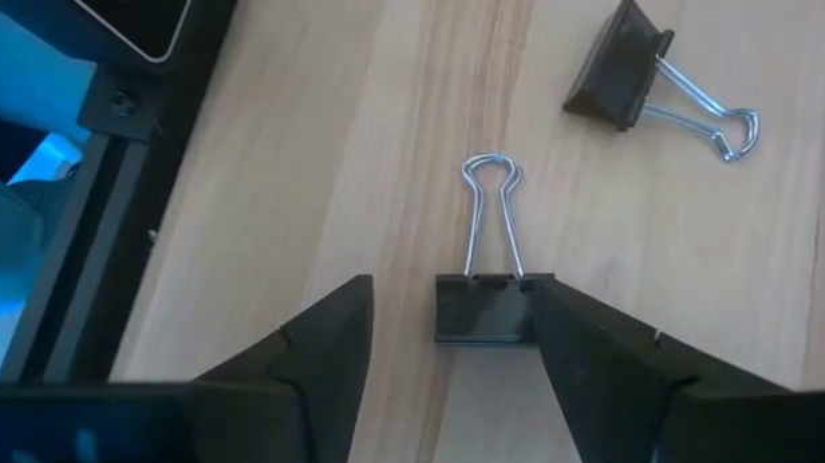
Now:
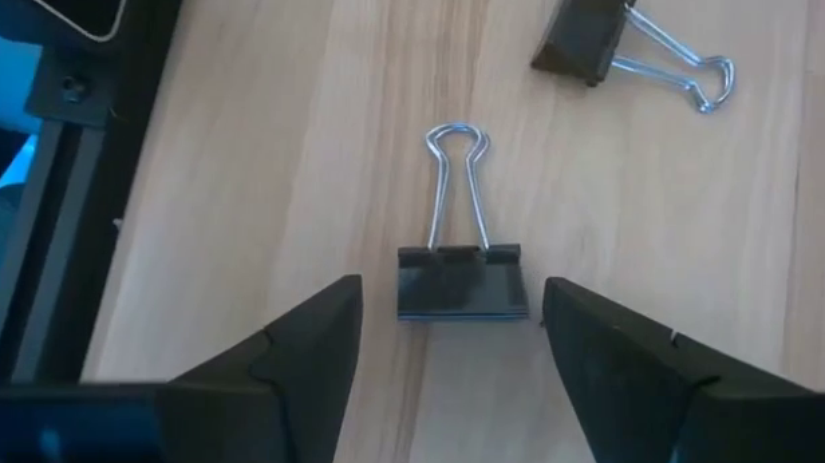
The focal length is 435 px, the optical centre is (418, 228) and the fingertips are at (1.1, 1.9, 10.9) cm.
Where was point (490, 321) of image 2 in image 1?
[518, 348]
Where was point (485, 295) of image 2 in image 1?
[518, 322]
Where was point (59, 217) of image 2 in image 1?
[99, 227]
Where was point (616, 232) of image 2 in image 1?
[642, 268]
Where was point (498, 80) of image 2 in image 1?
[531, 120]
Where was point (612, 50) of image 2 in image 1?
[642, 98]
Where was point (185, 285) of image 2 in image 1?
[217, 297]
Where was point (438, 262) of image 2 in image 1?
[473, 289]
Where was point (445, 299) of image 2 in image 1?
[479, 325]
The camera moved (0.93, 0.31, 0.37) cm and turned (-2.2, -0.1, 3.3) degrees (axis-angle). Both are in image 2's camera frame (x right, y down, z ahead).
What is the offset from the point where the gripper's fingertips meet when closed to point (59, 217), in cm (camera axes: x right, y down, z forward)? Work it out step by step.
In image 1: (99, 227)
Lens distortion: small
With the camera's turn undone = (99, 227) rotated by (2.2, 0.1, -3.3) degrees = (100, 229)
Shift in x = 100 − 59 = 41 px
Pixels from centre = 100 − 418 = -318 px
Depth = (focal length × move right − pixels from centre × move ahead) ÷ shift = (435 × 0.93 − (-318) × 0.37) ÷ 41 = (404.55 − (-117.66)) ÷ 41 = 522.21 ÷ 41 = 12.7 cm
Right of the camera = (x − centre x) × depth ÷ focal length = (59 − 418) × 12.7 ÷ 435 = -10.5 cm
Down from the camera = (y − centre y) × depth ÷ focal length = (217 − 228) × 12.7 ÷ 435 = -0.3 cm
From the fingertips = (right, down, depth) − fingertips = (-10.5, -0.3, 12.7) − (1.1, 1.9, 10.9) = (-11.6, -2.2, 1.8) cm
If I closed now, would that point be between the fingertips? no
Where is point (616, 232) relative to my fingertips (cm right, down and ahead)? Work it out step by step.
In image 1: (642, 268)
Lens distortion: small
With the camera's turn undone = (642, 268) rotated by (2.2, 0.1, -3.3) degrees = (644, 238)
Shift in x = 644 − 616 = 28 px
Pixels from centre = 644 − 418 = 226 px
Depth = (focal length × move right − pixels from centre × move ahead) ÷ shift = (435 × 0.93 − 226 × 0.37) ÷ 28 = (404.55 − 83.62) ÷ 28 = 320.93 ÷ 28 = 11.5 cm
Right of the camera = (x − centre x) × depth ÷ focal length = (616 − 418) × 11.5 ÷ 435 = 5.2 cm
Down from the camera = (y − centre y) × depth ÷ focal length = (232 − 228) × 11.5 ÷ 435 = 0.1 cm
From the fingertips = (right, down, depth) − fingertips = (5.2, 0.1, 11.5) − (1.1, 1.9, 10.9) = (4.1, -1.8, 0.6) cm
If I closed now, would that point be between the fingertips? maybe
